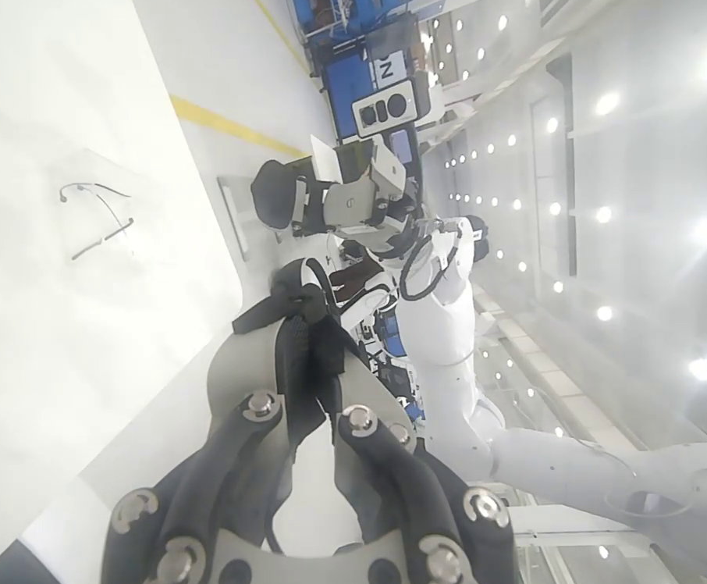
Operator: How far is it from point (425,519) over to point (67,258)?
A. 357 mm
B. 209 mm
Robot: A. 357 mm
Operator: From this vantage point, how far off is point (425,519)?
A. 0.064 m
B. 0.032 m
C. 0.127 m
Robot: A. 0.064 m
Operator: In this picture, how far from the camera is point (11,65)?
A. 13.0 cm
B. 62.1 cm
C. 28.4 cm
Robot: C. 28.4 cm
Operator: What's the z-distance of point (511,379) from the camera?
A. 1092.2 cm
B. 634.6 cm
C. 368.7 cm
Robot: B. 634.6 cm
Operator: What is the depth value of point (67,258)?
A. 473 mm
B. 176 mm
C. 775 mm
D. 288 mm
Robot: D. 288 mm
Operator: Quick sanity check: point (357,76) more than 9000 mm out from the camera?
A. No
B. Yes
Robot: A. No
